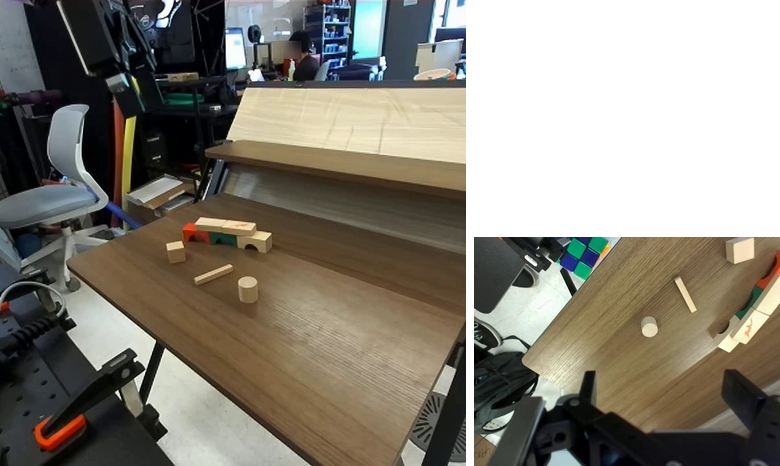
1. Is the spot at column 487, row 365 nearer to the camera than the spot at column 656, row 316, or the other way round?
spot at column 656, row 316
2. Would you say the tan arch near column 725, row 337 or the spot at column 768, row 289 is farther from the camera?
tan arch near column 725, row 337
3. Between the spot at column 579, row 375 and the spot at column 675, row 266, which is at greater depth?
spot at column 579, row 375
